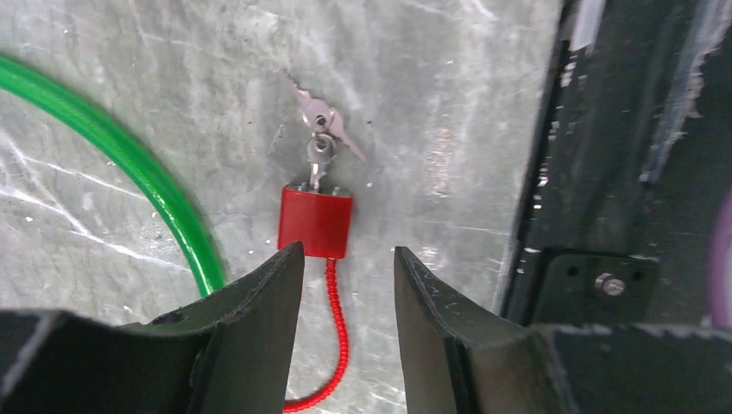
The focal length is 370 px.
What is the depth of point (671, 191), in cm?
20.2
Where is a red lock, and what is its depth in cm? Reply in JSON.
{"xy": [313, 211], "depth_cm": 17.0}
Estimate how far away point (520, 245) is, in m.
0.207
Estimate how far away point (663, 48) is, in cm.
18.3
